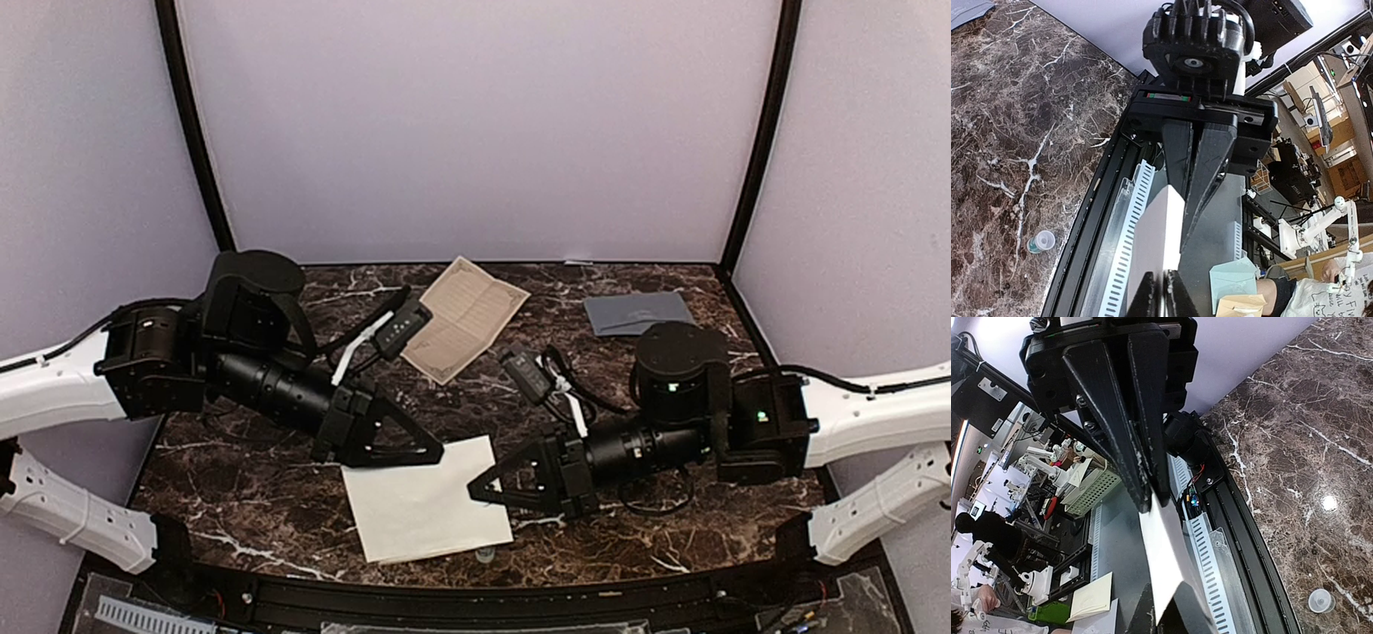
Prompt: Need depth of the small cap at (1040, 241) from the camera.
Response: 22.9 cm

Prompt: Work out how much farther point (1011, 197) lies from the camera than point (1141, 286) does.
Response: 22.3 cm

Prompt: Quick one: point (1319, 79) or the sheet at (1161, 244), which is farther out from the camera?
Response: point (1319, 79)

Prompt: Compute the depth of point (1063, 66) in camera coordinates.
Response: 48.2 cm

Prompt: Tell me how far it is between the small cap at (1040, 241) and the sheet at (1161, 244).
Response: 19.7 cm

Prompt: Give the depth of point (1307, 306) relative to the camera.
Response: 64.4 cm

